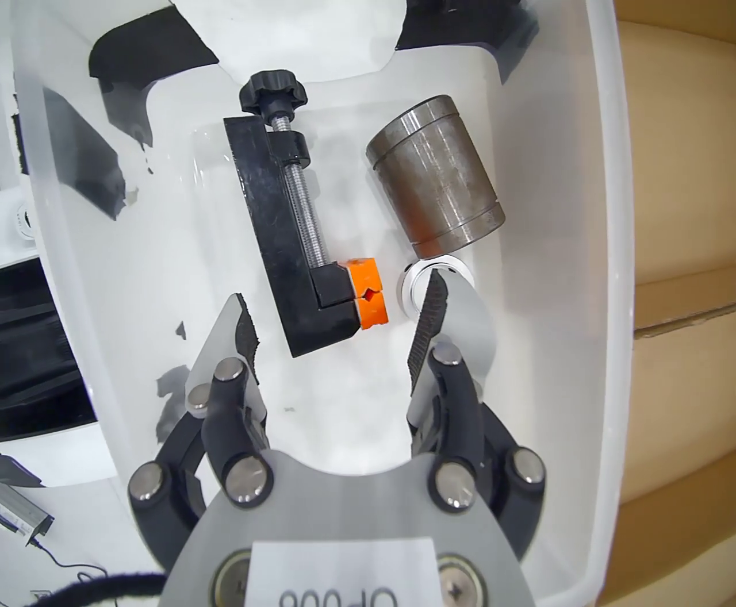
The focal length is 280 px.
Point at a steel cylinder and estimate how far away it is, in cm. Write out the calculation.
Position in the image: (434, 176)
Endpoints: (401, 114), (463, 246)
Apparent size = √((463 − 401)² + (246 − 114)²) = 146 px
Actual size ≈ 6.9 cm
Distance from the camera = focal length × actual size ÷ apparent size = 280 × 6.9 ÷ 146 = 13.2 cm
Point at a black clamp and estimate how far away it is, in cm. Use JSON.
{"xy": [277, 230], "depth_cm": 12.1}
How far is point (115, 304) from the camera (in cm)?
17.3
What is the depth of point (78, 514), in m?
0.699
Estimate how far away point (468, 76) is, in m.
0.170
